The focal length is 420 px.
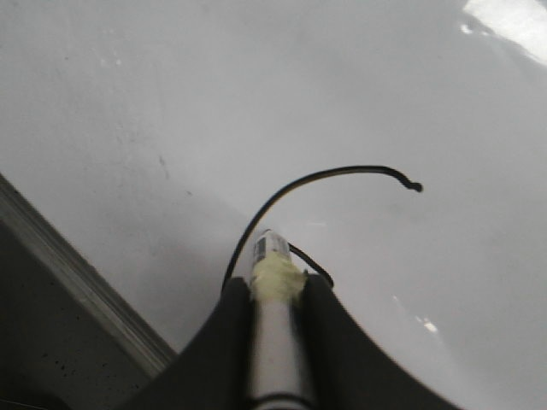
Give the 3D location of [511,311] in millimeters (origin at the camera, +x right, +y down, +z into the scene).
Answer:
(98, 48, 176)

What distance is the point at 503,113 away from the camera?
172mm

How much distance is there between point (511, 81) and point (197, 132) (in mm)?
139

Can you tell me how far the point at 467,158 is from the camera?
17.6cm

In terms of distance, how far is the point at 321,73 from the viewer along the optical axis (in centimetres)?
18.9

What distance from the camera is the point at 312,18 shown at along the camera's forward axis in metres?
0.188

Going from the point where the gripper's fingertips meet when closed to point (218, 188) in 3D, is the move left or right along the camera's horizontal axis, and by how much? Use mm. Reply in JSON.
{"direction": "left", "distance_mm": 29}

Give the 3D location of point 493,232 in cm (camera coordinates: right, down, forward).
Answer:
(9.0, 1.5, 17.6)

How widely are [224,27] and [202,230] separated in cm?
9.7

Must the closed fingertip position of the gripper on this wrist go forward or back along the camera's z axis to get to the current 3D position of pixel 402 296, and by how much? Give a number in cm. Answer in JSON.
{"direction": "forward", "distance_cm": 7.0}

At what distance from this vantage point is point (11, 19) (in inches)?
8.98

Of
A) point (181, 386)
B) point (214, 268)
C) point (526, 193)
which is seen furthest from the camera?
point (214, 268)

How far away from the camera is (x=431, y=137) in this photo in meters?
0.179

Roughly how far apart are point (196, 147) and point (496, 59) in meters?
0.137

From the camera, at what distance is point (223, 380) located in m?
0.068

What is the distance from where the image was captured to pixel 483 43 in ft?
0.564

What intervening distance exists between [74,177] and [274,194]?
0.359 feet

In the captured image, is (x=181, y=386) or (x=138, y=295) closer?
(x=181, y=386)

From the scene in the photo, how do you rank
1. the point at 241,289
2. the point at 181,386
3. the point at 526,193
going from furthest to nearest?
the point at 526,193
the point at 241,289
the point at 181,386

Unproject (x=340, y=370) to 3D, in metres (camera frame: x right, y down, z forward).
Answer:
(0.011, 0.029, 0.071)

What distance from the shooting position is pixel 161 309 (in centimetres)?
21.6

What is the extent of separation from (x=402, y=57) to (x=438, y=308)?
0.110 metres

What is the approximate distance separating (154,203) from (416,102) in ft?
0.439

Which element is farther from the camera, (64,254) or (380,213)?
(64,254)

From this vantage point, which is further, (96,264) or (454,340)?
(96,264)

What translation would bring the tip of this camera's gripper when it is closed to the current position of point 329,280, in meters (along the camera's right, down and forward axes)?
(0.024, 0.007, 0.076)

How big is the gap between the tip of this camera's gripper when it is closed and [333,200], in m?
0.084
